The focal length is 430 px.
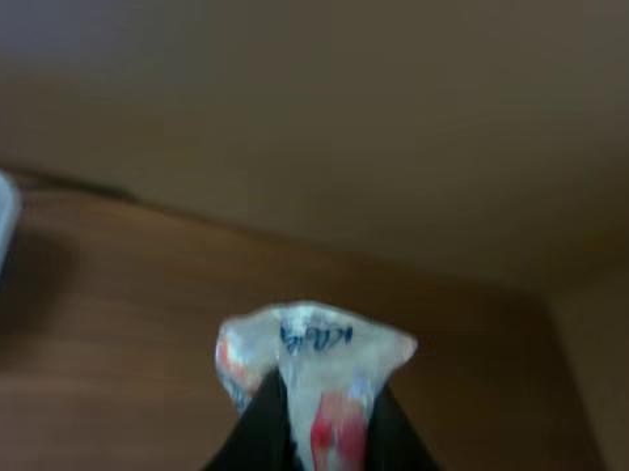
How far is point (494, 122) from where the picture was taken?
343 mm

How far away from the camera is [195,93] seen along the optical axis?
314 mm

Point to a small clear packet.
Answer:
(311,347)

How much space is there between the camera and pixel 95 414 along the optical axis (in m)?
0.314

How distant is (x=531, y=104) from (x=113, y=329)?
1.244 ft

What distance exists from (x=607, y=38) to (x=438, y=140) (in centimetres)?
13.4

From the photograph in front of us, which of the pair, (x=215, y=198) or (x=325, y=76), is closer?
(x=325, y=76)

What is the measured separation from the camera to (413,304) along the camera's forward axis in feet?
1.803

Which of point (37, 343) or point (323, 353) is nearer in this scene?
point (323, 353)

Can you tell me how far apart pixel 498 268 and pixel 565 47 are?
1.187 feet

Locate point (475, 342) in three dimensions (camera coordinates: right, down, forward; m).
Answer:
(0.222, 0.147, 0.579)

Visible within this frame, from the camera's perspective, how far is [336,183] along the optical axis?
1.342ft

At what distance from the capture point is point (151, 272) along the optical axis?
1.273 ft

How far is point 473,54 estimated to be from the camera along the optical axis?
0.944 feet

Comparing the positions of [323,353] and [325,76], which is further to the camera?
[325,76]

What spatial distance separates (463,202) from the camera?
1.450 ft

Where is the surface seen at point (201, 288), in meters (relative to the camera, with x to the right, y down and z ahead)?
(-0.107, 0.050, 0.406)

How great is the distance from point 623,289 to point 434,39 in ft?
1.912
